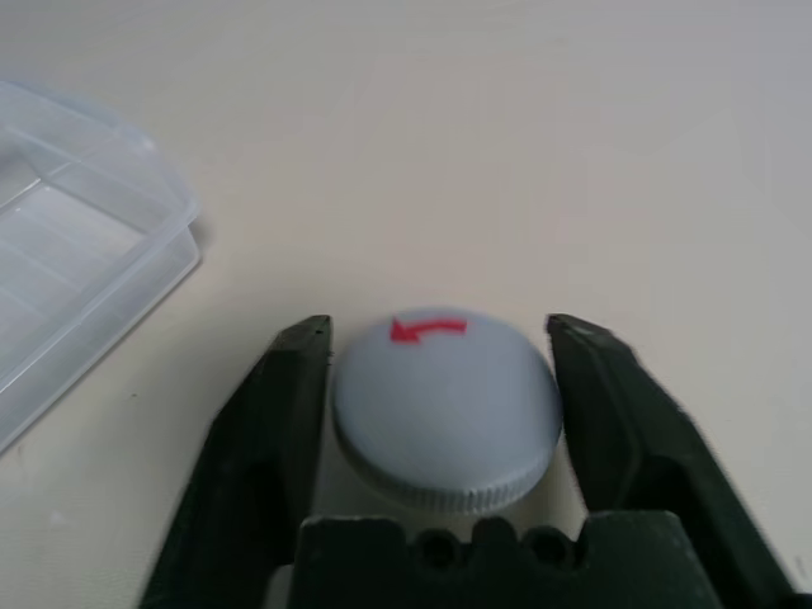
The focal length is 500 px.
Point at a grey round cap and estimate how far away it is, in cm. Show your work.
Pixel: (447, 406)
Edge pixels: (334, 401), (562, 420)
Size in pixels = sqrt((562 - 334)**2 + (420 - 401)**2) = 229 px
Actual size ~ 4.9 cm
Depth = focal length * actual size / size in pixels = 500 * 4.9 / 229 = 10.7 cm
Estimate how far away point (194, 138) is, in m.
0.211
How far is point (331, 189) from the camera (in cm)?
18.5
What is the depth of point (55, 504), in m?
0.131
